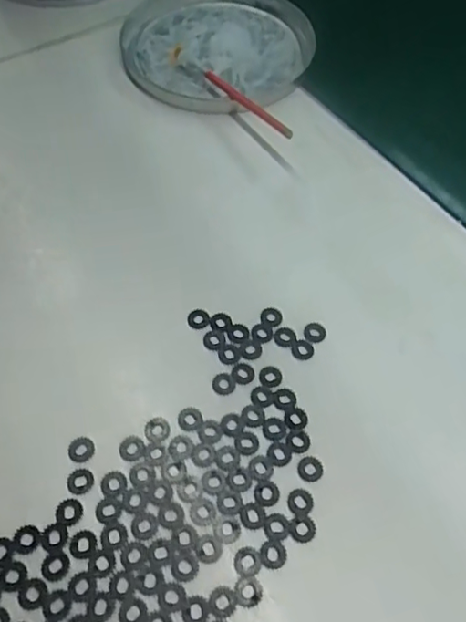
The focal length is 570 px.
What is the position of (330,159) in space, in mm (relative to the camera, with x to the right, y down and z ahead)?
(60, -94, 346)

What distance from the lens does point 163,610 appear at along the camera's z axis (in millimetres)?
212

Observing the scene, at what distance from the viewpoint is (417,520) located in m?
0.234

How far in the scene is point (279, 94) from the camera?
37.3 centimetres

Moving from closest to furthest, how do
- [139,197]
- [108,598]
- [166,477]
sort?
[108,598], [166,477], [139,197]

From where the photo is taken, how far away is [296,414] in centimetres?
25.4

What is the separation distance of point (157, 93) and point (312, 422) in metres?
0.229

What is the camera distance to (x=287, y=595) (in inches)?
8.54

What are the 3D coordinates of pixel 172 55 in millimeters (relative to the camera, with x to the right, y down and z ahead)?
(-42, -177, 385)

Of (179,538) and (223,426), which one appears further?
(223,426)

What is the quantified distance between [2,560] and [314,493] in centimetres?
12.4

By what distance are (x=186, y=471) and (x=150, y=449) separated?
0.019 metres

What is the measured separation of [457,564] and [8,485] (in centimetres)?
18.3

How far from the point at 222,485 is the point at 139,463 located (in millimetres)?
36

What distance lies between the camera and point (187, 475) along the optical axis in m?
0.238

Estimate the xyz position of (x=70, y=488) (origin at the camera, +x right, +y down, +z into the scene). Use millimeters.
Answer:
(-66, 72, 232)

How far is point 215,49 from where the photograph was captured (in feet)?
1.283

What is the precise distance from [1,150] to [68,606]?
0.241 m

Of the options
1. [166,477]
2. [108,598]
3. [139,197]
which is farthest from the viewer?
[139,197]

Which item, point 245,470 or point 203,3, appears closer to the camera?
point 245,470

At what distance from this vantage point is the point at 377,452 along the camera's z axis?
0.246 m

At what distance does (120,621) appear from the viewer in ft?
0.690
